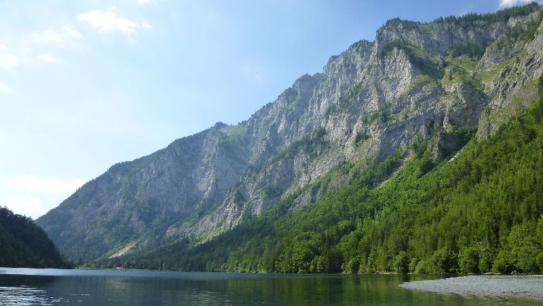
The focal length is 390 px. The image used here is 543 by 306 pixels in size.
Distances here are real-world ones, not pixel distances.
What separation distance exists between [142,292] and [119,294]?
465 centimetres

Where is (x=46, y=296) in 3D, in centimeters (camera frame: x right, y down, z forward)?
(-3700, 2349, 6356)

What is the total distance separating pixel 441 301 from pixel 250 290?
3941 centimetres

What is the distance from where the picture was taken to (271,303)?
51312 millimetres

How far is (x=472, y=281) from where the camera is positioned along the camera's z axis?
76375 mm

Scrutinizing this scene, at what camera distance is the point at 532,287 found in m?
56.5

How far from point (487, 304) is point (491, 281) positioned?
110 feet

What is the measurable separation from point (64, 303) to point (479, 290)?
60.4 meters

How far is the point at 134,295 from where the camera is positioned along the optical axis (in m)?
67.9

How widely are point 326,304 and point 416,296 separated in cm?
1500

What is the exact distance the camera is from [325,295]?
6100 centimetres

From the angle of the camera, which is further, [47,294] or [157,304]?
[47,294]

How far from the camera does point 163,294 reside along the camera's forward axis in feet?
223

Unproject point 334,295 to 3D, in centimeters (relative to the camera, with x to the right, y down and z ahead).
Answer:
(991, 2221, 6038)

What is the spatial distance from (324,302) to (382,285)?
31.4m

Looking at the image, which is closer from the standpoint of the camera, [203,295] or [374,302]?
[374,302]

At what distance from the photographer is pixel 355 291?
67.0 metres

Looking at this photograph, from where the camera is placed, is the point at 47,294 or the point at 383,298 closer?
the point at 383,298

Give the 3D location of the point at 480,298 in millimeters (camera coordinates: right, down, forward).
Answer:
(26848, 18667, 49562)

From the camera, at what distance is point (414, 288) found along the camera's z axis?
68.1 meters

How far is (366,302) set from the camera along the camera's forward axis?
50.2 m
